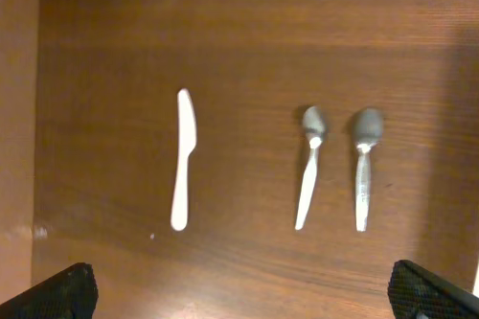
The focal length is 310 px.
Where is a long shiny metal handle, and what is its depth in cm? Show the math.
Position in the image: (308, 177)
Edge pixels: (299, 229), (315, 149)
Span in pixels = √((315 - 299)² + (229 - 149)²) = 82 px
True span ≈ 9.3 cm
Depth = focal length × true span / span in pixels = 310 × 9.3 / 82 = 35.2 cm
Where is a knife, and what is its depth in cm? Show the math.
Position in the image: (188, 133)
Edge pixels: (180, 230), (188, 91)
Span in pixels = √((188 - 180)² + (230 - 91)²) = 139 px
True span ≈ 17.8 cm
Depth = focal length × true span / span in pixels = 310 × 17.8 / 139 = 39.7 cm
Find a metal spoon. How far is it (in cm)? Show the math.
Position in the image: (369, 123)
Edge pixels: (368, 108), (368, 212)
Span in pixels = 212 - 108 = 104 px
True span ≈ 11.1 cm
Depth = focal length × true span / span in pixels = 310 × 11.1 / 104 = 33.1 cm
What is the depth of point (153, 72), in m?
0.402
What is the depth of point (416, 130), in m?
0.318
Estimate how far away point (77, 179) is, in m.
0.446
